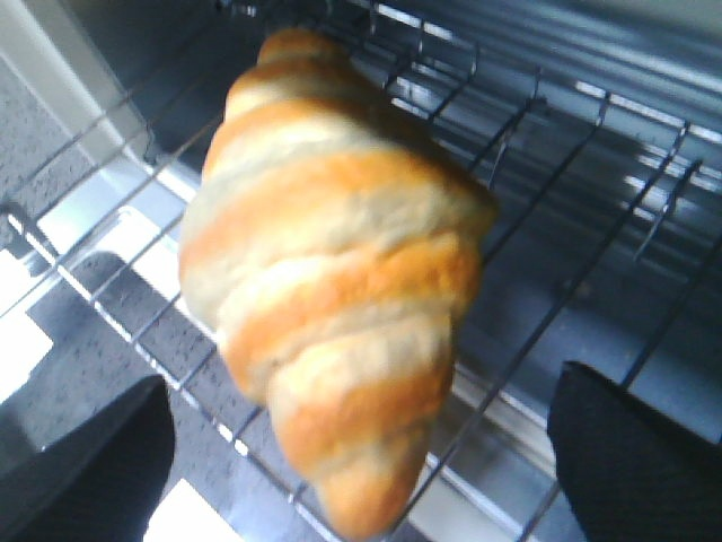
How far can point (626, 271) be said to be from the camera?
0.681 feet

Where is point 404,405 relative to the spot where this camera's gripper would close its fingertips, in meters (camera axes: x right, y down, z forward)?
(0.008, 0.000, 0.003)

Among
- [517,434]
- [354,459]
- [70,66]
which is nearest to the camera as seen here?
[354,459]

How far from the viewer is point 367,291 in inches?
4.80

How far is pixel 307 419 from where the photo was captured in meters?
0.119

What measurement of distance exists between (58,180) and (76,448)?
0.277 m

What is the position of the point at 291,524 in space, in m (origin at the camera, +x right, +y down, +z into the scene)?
(-0.027, 0.096, 0.203)

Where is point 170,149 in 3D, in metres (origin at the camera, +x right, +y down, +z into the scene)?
(-0.089, -0.050, 0.254)

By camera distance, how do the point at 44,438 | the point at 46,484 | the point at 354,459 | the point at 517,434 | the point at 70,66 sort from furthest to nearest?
1. the point at 44,438
2. the point at 70,66
3. the point at 517,434
4. the point at 354,459
5. the point at 46,484

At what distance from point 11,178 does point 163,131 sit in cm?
13.7

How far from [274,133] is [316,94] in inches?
0.82

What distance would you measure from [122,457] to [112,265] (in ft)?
0.570

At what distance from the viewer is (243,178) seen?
0.137 metres

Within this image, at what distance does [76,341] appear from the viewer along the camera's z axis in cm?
25.5

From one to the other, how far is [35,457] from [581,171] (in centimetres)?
21.1

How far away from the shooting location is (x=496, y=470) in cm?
17.3

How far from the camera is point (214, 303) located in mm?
132

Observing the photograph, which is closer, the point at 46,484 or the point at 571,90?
the point at 46,484

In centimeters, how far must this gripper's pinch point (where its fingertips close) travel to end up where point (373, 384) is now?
0.5

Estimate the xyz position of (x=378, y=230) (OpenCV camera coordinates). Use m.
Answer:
(0.003, -0.006, 0.124)

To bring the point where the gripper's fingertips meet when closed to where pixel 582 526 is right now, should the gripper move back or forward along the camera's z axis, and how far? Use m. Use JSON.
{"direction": "back", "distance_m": 0.024}

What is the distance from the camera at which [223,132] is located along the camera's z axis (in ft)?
0.497

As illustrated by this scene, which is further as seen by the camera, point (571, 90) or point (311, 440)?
point (571, 90)

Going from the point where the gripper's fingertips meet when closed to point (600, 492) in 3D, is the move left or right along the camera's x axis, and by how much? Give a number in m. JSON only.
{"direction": "right", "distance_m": 0.036}

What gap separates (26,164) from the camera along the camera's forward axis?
1.075 ft

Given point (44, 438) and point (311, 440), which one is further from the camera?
point (44, 438)
